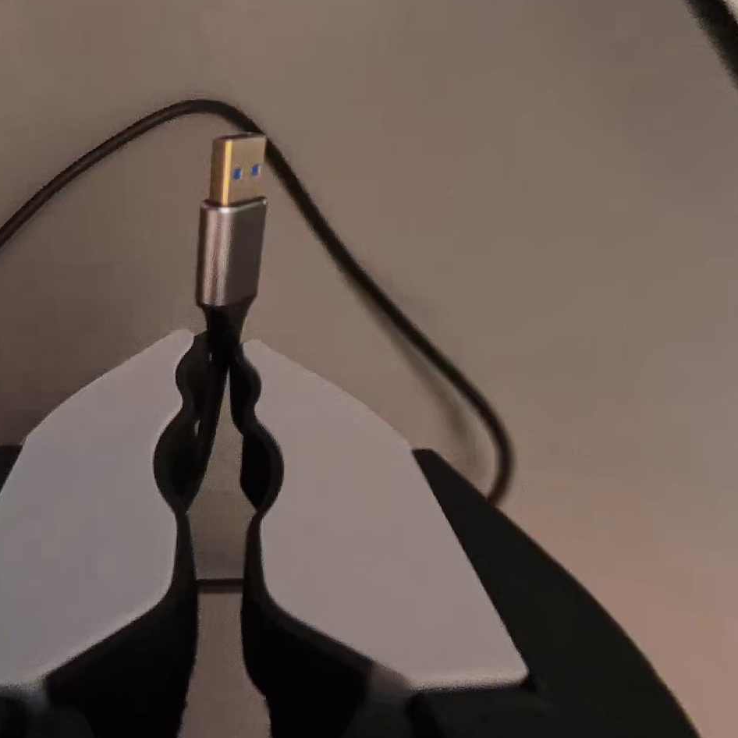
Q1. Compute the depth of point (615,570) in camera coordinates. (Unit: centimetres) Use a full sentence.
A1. Point (615,570) appears at a camera distance of 23.0 centimetres.

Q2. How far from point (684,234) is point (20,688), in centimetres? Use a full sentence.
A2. The actual distance between point (20,688) and point (684,234) is close to 26.5 centimetres.

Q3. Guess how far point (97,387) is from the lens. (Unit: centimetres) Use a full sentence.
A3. The distance from the camera to point (97,387) is 10.4 centimetres.

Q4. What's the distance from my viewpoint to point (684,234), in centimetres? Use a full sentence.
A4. The camera is separated from point (684,234) by 26.4 centimetres.

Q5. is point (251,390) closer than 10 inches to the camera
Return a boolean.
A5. true

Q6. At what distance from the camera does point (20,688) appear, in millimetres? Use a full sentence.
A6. The distance between the lens and point (20,688) is 56 millimetres.

